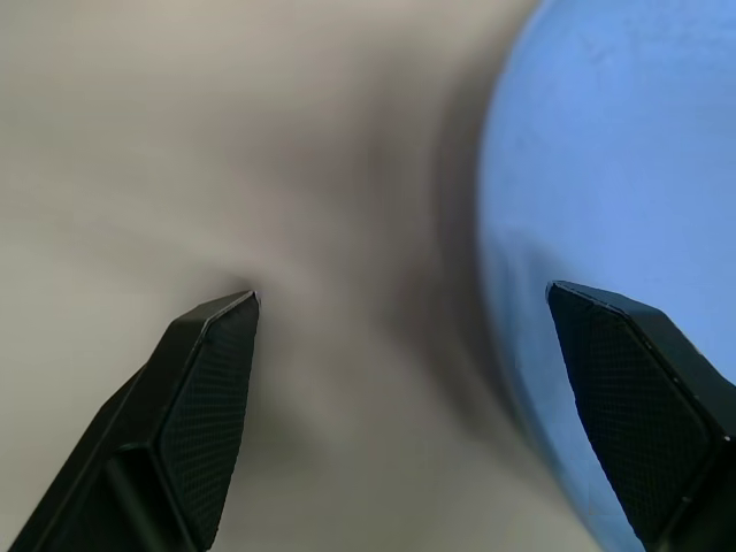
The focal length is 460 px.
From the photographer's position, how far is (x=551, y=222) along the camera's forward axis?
11.4cm

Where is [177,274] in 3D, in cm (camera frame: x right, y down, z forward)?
(-4.1, 0.0, 10.1)

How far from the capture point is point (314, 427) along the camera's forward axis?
99mm

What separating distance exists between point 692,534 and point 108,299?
0.358 ft

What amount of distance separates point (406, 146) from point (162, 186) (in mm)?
61

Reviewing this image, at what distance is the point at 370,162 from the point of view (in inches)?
4.61

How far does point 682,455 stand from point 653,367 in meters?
0.012

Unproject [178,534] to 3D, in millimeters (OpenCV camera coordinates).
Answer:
(-26, 36, 63)

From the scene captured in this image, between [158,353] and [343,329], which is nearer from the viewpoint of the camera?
[158,353]

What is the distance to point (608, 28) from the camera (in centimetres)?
12.8

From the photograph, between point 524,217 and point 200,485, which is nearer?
point 200,485

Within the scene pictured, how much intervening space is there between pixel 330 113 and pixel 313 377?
68 mm

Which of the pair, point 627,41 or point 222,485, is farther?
point 627,41

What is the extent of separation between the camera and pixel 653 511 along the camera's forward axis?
0.218ft

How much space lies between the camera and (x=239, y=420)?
0.271 ft

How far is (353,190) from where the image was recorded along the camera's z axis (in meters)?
0.114

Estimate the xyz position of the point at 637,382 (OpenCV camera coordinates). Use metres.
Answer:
(0.043, 0.017, 0.070)

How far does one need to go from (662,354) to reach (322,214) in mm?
75

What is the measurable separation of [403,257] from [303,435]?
4.8cm

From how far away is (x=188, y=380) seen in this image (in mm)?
65

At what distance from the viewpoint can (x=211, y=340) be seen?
2.89 inches
